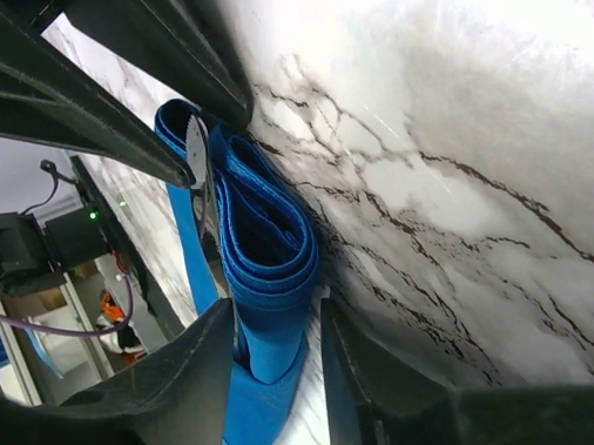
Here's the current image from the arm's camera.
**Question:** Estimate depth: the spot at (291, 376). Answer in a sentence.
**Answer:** The spot at (291, 376) sits 7 inches from the camera.

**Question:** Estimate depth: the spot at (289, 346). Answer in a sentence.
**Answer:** The spot at (289, 346) sits 6 inches from the camera.

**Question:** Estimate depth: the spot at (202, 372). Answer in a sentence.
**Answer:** The spot at (202, 372) sits 4 inches from the camera.

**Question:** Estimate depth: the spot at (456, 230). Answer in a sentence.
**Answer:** The spot at (456, 230) sits 4 inches from the camera.

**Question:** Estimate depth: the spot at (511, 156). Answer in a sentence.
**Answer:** The spot at (511, 156) sits 3 inches from the camera.

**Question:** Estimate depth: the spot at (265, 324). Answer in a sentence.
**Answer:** The spot at (265, 324) sits 6 inches from the camera.

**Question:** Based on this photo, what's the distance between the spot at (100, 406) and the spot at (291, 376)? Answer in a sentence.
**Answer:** Measured in 3D, the distance from the spot at (100, 406) to the spot at (291, 376) is 5 inches.

